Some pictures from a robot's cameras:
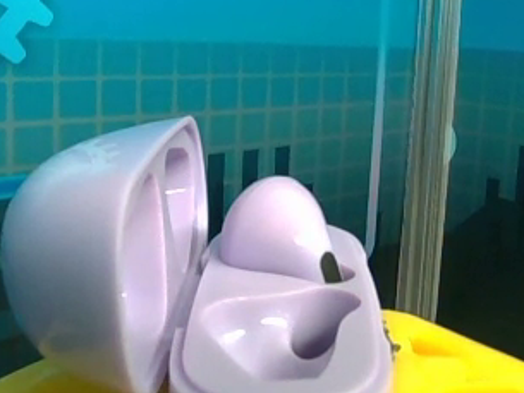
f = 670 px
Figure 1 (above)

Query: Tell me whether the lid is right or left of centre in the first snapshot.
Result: Left
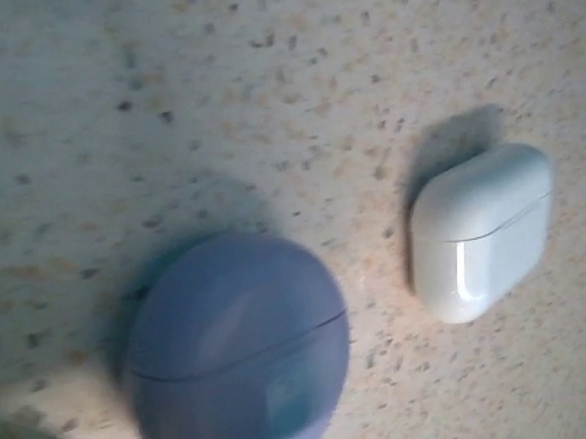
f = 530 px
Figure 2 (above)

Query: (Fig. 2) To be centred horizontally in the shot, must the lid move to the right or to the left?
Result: Left
